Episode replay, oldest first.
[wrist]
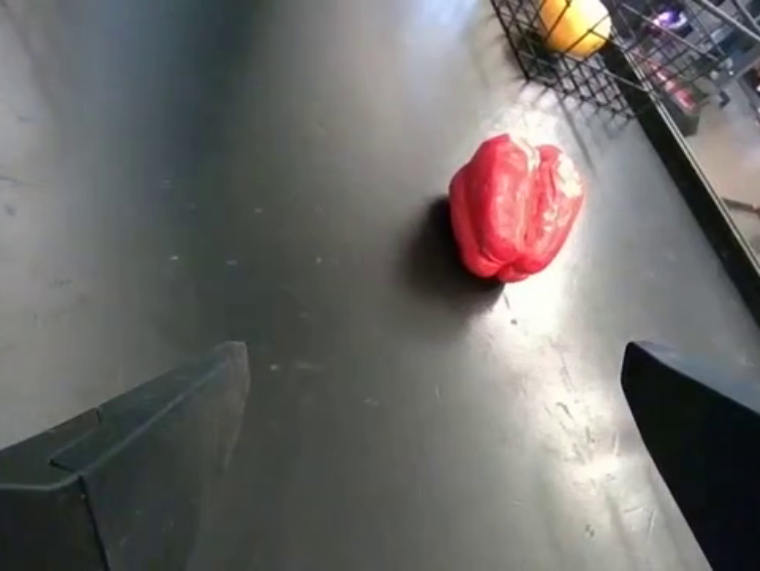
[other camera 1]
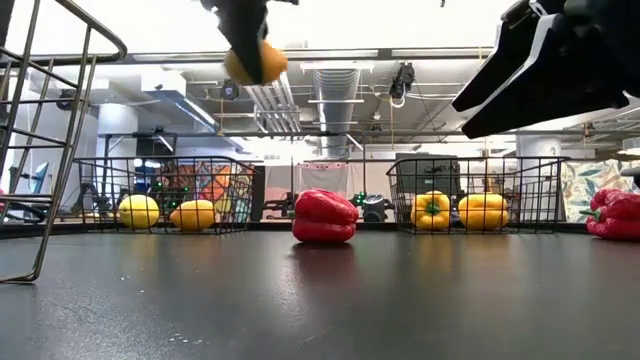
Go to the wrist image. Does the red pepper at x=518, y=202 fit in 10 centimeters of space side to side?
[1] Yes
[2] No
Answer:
[1] Yes
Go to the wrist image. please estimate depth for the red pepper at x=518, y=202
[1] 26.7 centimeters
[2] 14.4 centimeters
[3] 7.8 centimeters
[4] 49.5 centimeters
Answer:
[1] 26.7 centimeters
